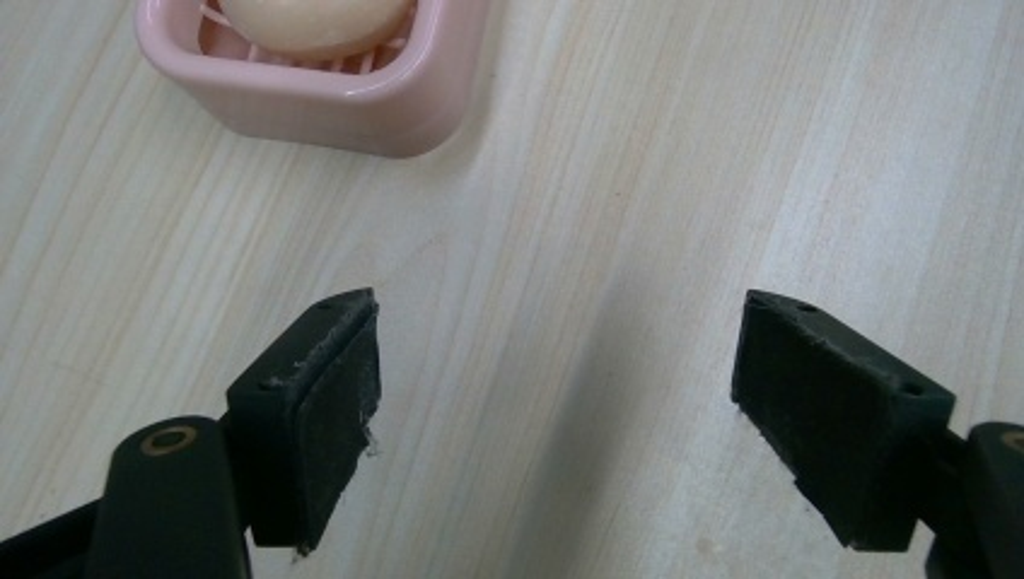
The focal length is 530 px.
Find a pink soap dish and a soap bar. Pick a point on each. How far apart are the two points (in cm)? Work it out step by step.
Pink soap dish: at (375, 102), depth ~ 13.2 cm
Soap bar: at (303, 30), depth ~ 13.0 cm
Gap across the image ~ 2.5 cm
Depth gap = 13.2 - 13.0 = 0.2 cm
Straight-line distance = sqrt(gap across the image**2 + depth gap**2) = sqrt(2.5**2 + 0.2**2) = 2.5 cm
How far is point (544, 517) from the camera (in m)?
0.143
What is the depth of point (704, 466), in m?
0.141
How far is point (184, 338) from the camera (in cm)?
15.9
